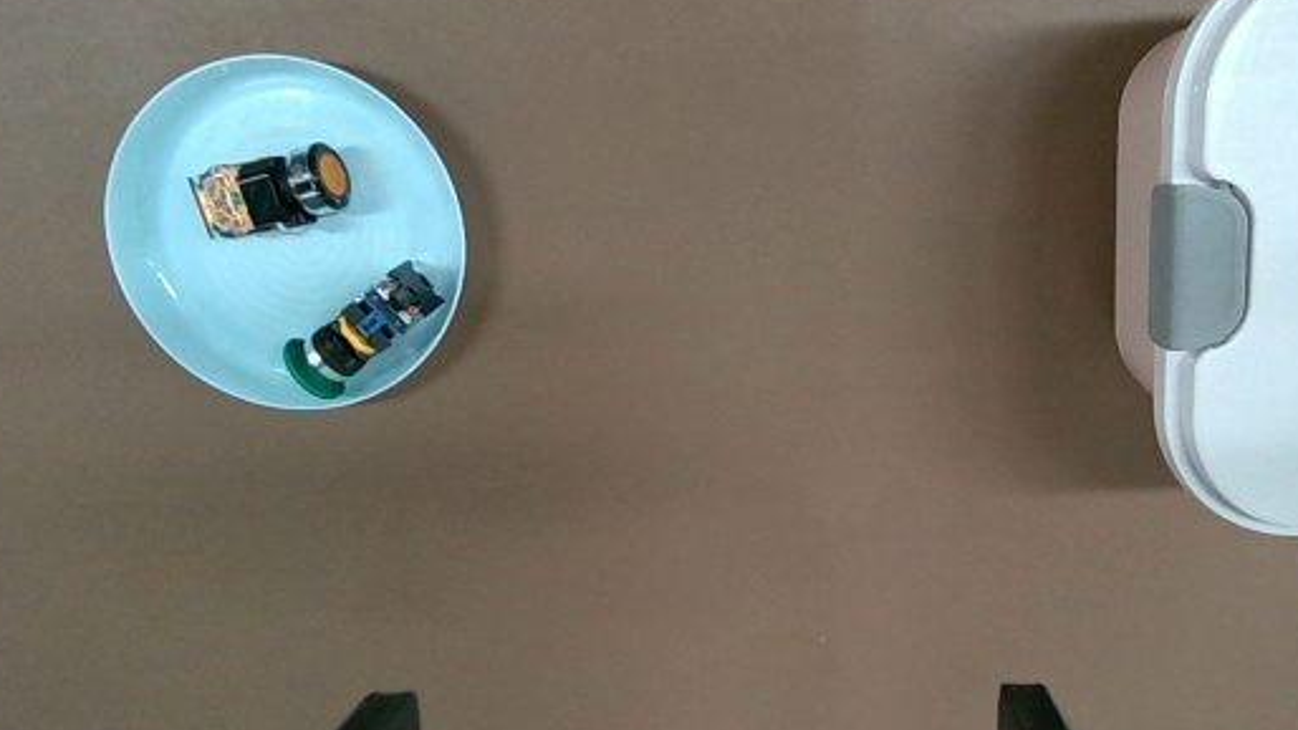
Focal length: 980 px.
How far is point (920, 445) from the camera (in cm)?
55.0
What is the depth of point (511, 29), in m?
0.497
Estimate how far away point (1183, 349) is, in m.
0.379
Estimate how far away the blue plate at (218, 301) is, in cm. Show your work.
True size ≈ 18.3 cm
Opposite edges: (107, 232), (463, 232)
Apparent size = 463 - 107 = 356 px
Distance from the camera = focal length * true size / apparent size = 980 * 18.3 / 356 = 50.4 cm
